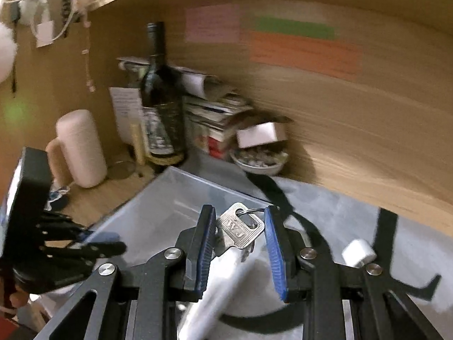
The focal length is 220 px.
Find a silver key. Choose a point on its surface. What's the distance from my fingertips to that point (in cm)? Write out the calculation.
Where the fingertips would meet: pixel (238, 219), depth ~ 12.9 cm
Silver key: pixel (234, 230), depth ~ 11.8 cm
Forward = object depth - fingertip depth = 11.8 - 12.9 = -1.1 cm
Right of the fingertips ~ -0.2 cm
Down from the fingertips ~ 0.3 cm
Straight-line distance = sqrt(forward**2 + right**2 + down**2) = sqrt((-1.1)**2 + (-0.2)**2 + 0.3**2) = 1.2 cm
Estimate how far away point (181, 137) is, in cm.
37.5
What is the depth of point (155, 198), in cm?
29.0
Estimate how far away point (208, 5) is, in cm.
38.7
